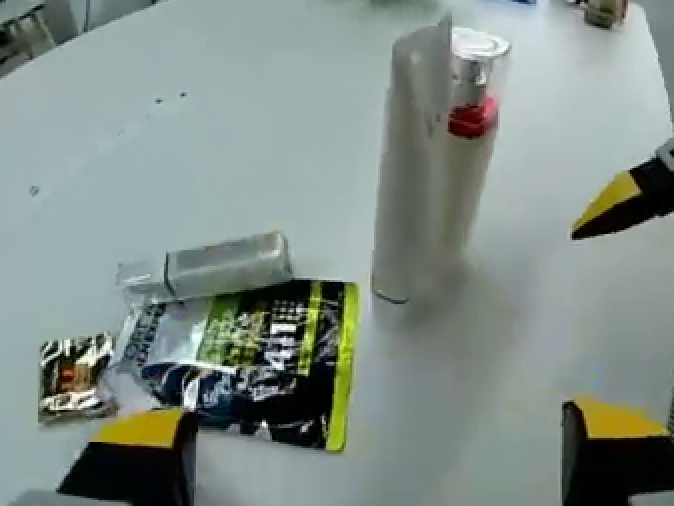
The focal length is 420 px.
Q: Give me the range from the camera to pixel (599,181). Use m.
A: About 0.372 metres.
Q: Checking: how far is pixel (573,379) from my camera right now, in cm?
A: Depth: 23.6 centimetres.
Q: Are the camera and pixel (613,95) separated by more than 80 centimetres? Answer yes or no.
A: No
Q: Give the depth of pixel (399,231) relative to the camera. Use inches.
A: The depth is 7.9 inches.
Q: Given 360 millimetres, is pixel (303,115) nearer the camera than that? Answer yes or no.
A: No
